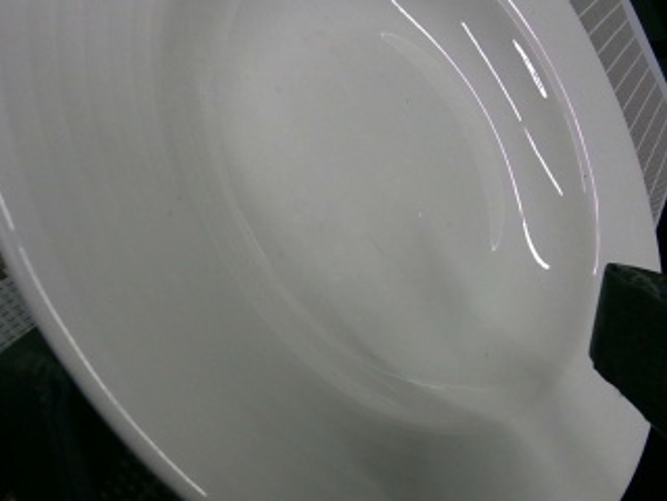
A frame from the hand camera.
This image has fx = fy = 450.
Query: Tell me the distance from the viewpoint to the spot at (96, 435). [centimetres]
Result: It's about 6.3 centimetres away.
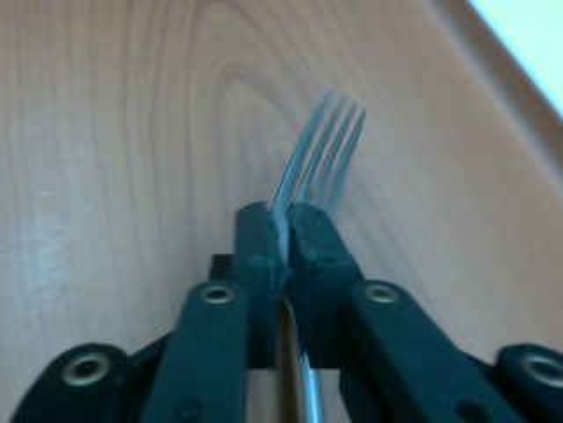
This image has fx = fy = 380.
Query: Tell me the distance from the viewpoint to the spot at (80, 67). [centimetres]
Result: It's about 14.1 centimetres away.
